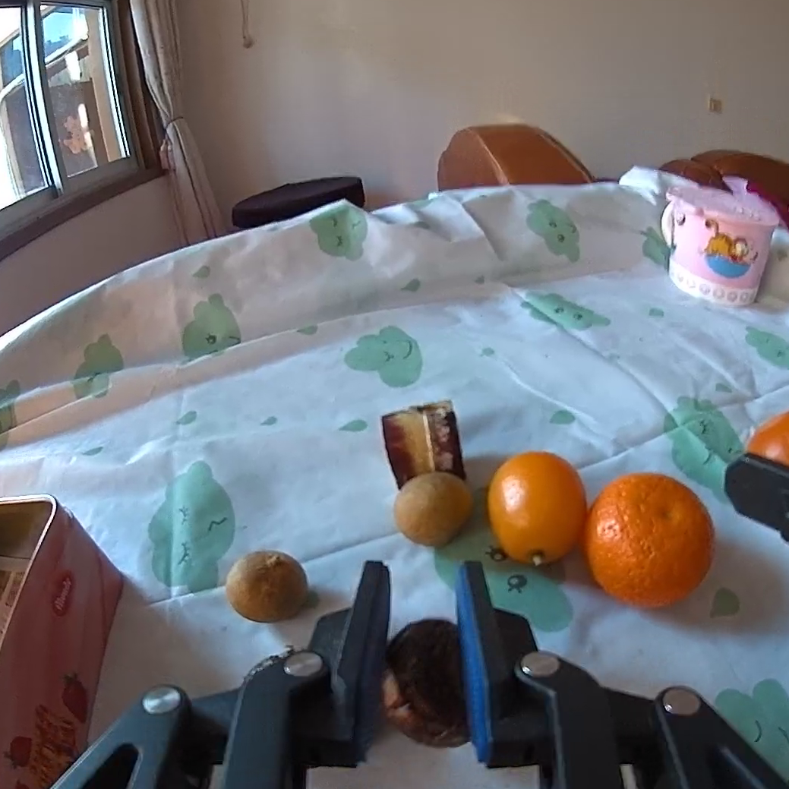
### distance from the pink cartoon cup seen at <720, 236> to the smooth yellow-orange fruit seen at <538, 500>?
0.295 metres

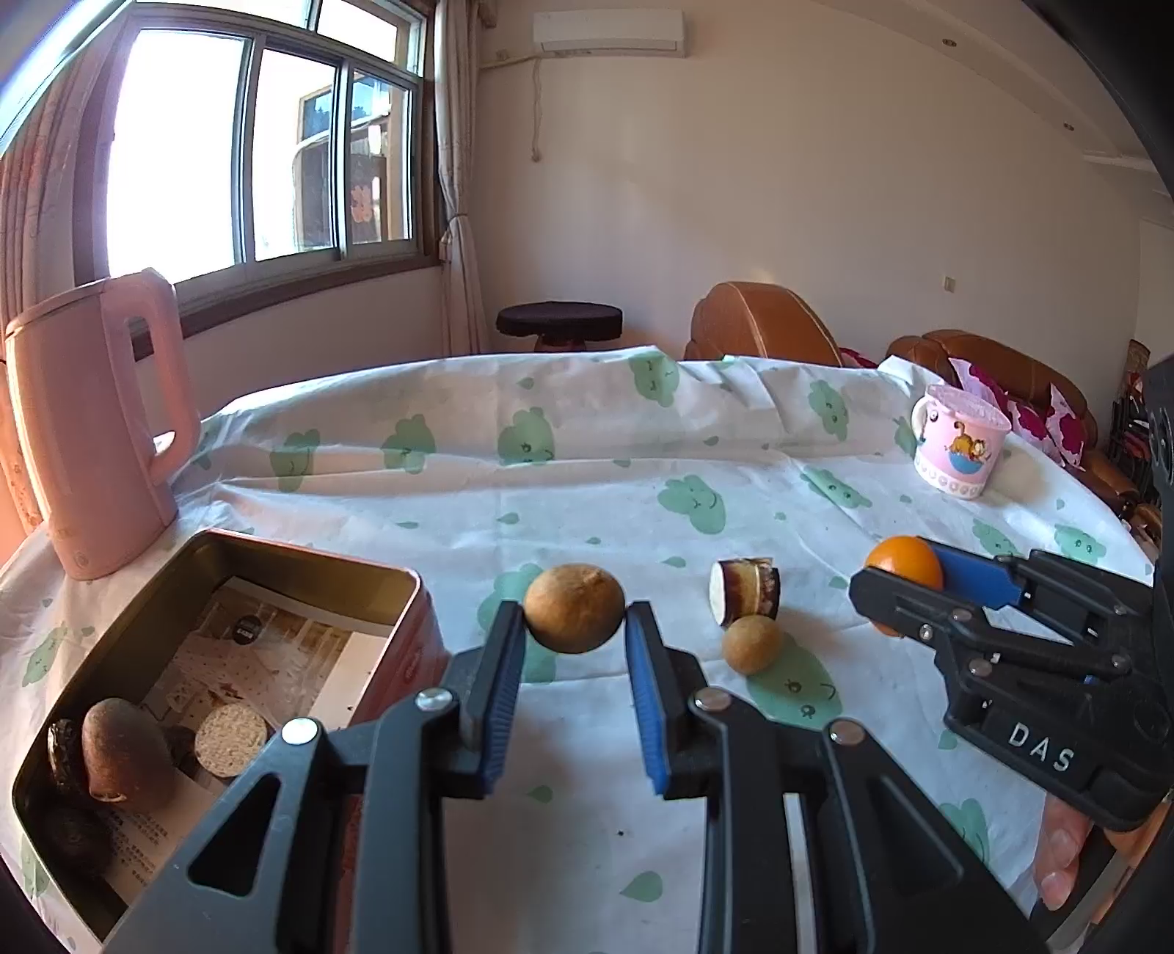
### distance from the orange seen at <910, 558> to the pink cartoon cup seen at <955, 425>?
0.282 metres

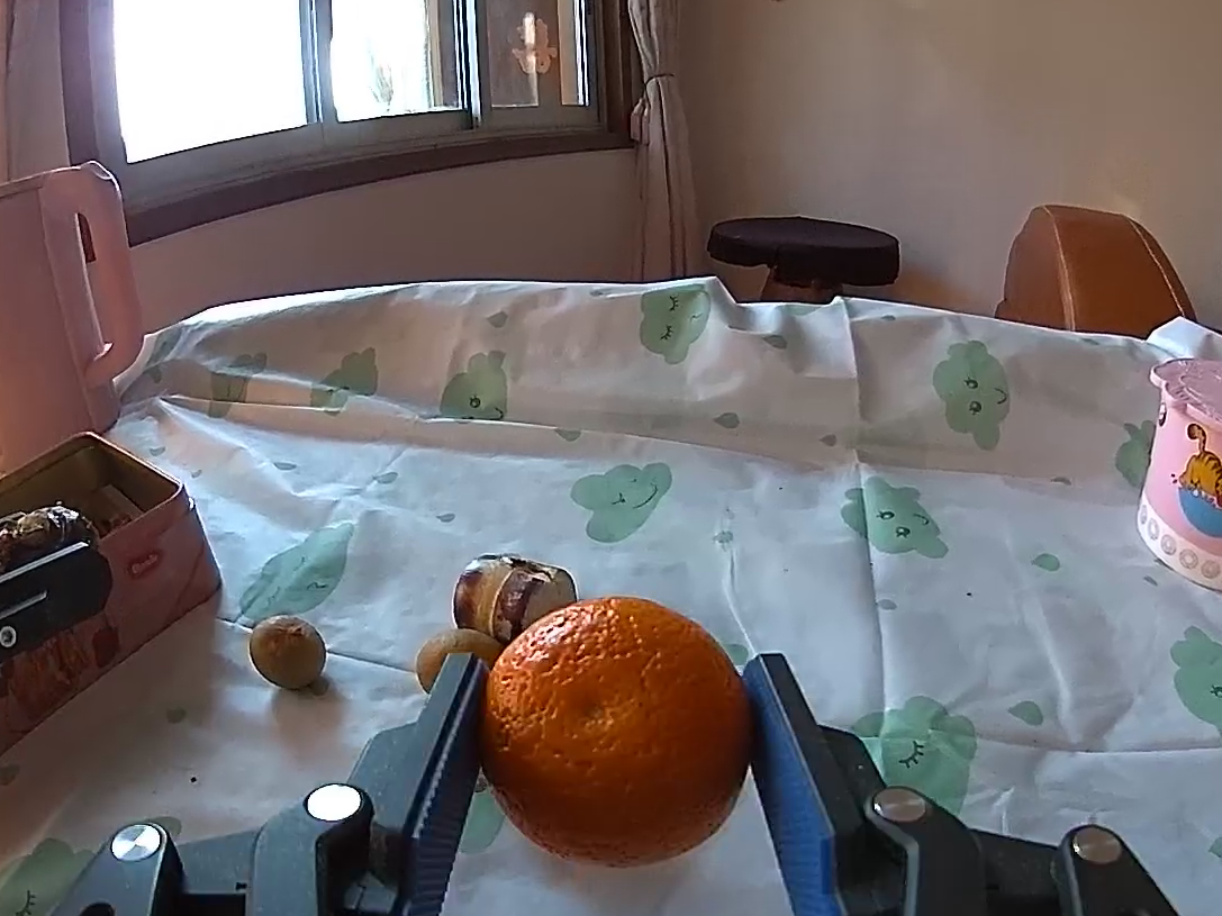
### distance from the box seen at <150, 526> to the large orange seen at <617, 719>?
0.225 metres

